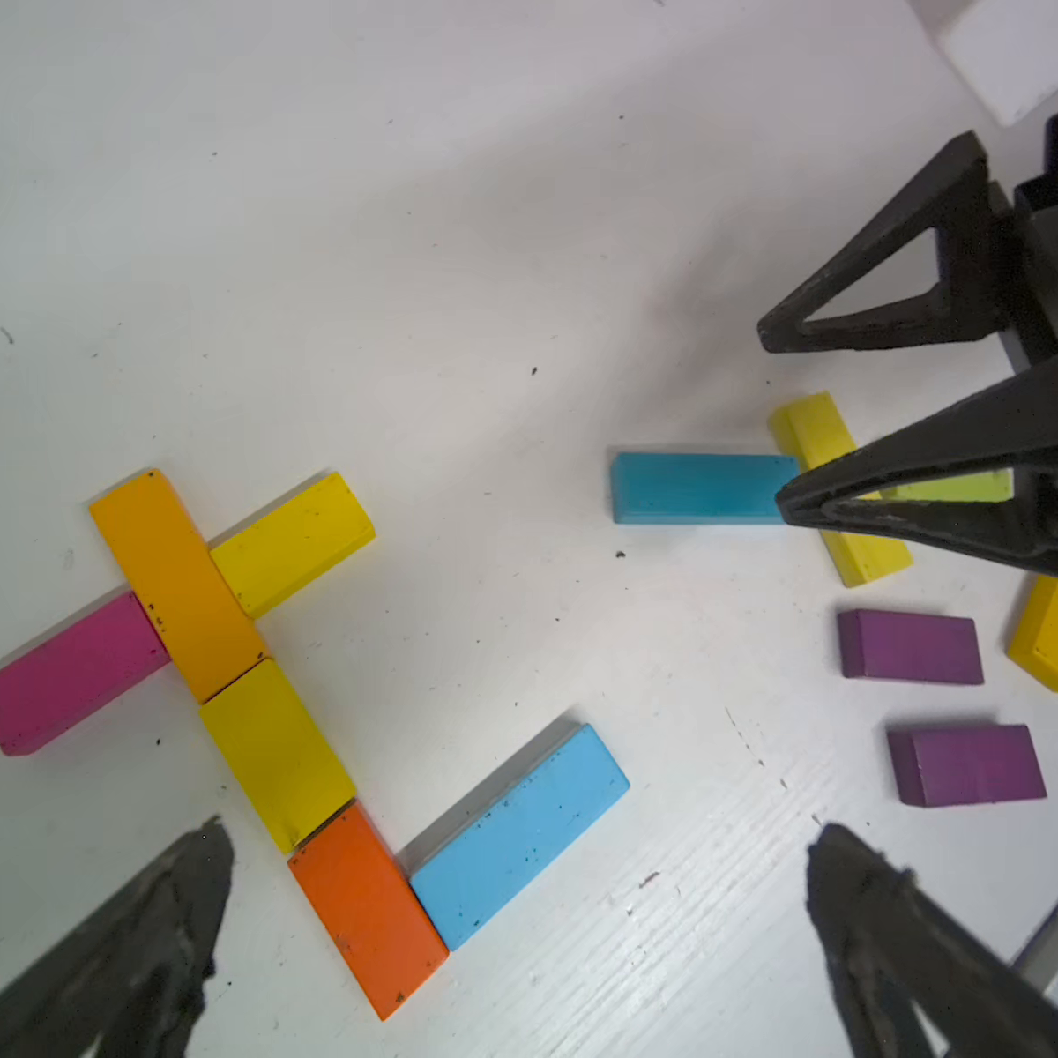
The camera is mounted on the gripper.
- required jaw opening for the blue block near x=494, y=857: 2.9 cm
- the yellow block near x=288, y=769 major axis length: 6.0 cm
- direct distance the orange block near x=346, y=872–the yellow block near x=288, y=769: 4.1 cm
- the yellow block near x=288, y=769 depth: 22.3 cm
